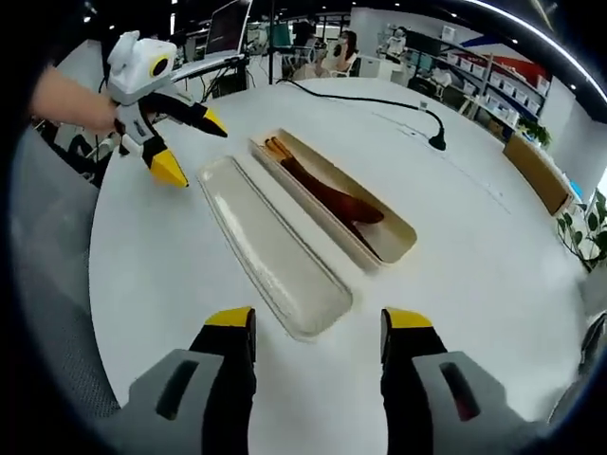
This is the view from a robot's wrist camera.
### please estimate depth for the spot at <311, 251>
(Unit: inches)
6.7 in

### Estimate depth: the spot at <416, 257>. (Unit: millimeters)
171 mm

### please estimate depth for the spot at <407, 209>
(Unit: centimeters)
21.0 cm

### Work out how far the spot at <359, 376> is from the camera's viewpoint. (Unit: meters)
0.107 m

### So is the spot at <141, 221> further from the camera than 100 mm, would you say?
yes

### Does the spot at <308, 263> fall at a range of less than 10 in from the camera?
yes

